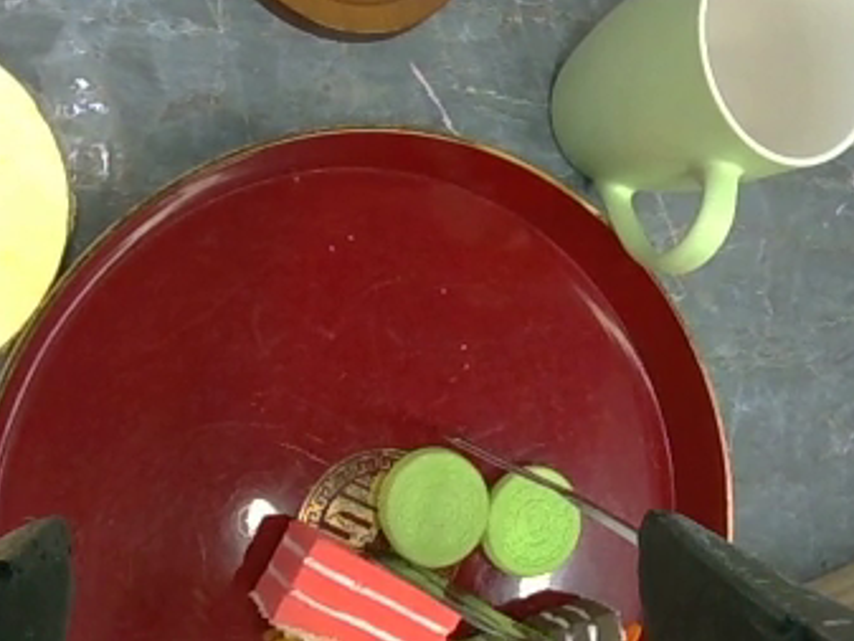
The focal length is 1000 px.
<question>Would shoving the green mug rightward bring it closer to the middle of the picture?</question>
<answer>no</answer>
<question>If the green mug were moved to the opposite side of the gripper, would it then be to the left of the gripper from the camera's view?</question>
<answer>yes</answer>
